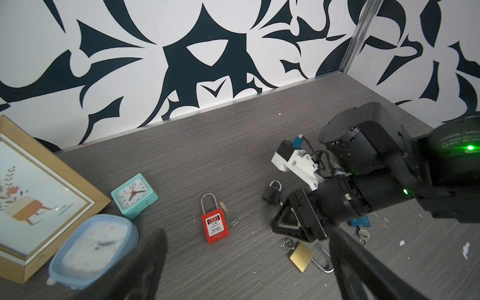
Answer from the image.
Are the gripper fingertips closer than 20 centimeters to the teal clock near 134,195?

nope

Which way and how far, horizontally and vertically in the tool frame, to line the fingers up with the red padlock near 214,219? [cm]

left by 5.7 centimeters, down by 17.0 centimeters

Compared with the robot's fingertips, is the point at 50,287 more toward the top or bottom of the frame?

bottom

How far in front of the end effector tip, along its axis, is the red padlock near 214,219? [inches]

approximately 6.2 inches

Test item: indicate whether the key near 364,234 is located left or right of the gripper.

right

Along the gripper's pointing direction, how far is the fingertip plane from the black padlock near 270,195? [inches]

approximately 8.1 inches

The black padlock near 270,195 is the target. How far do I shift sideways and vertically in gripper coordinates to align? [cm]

right by 5.5 centimeters, down by 16.1 centimeters

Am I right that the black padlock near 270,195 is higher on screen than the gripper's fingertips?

yep

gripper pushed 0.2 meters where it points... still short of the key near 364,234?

nope

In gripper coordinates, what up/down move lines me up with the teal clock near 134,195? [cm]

down by 14.3 centimeters

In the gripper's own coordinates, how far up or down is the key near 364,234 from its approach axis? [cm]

down by 19.6 centimeters

